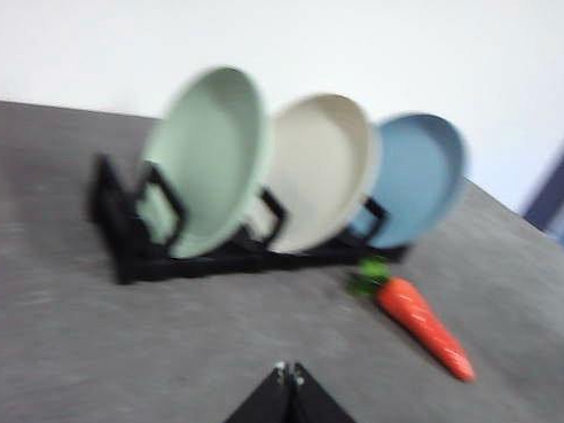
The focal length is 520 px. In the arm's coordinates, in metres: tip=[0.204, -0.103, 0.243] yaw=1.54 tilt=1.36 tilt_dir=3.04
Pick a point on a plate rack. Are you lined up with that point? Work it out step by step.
Plate rack: at (145, 245)
Going straight down, the gripper lands: below the image
Error right in the image ~ -0.083 m
Error up in the image ~ 0.339 m
Image right, in the arm's axes = (cos(yaw), sin(yaw)) = (cos(1.54), sin(1.54)) = (0.031, 1.000)
Image up, in the arm's axes = (-sin(yaw), cos(yaw)) = (-1.000, 0.031)
Move = error right * image right + error up * image up = -0.083 * (0.031, 1.000) + 0.339 * (-1.000, 0.031) = (-0.342, -0.072) m
Goal = tip + move = (0.204, -0.103) + (-0.342, -0.072) = (-0.138, -0.175) m
Distance to move = sqrt((-0.342)**2 + (-0.072)**2) = 0.349 m
Lined up (within 0.02 m)? 0.349 >= 0.02, so no
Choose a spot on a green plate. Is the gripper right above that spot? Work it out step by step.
Green plate: at (206, 161)
Going straight down, the gripper lands: below the image
Error right in the image ~ -0.050 m
Error up in the image ~ 0.429 m
Image right, in the arm's axes = (cos(yaw), sin(yaw)) = (cos(1.54), sin(1.54)) = (0.031, 1.000)
Image up, in the arm's axes = (-sin(yaw), cos(yaw)) = (-1.000, 0.031)
Move = error right * image right + error up * image up = -0.050 * (0.031, 1.000) + 0.429 * (-1.000, 0.031) = (-0.431, -0.037) m
Goal = tip + move = (0.204, -0.103) + (-0.431, -0.037) = (-0.227, -0.140) m
Distance to move = sqrt((-0.431)**2 + (-0.037)**2) = 0.433 m
Lined up (within 0.02 m)? 0.433 >= 0.02, so no
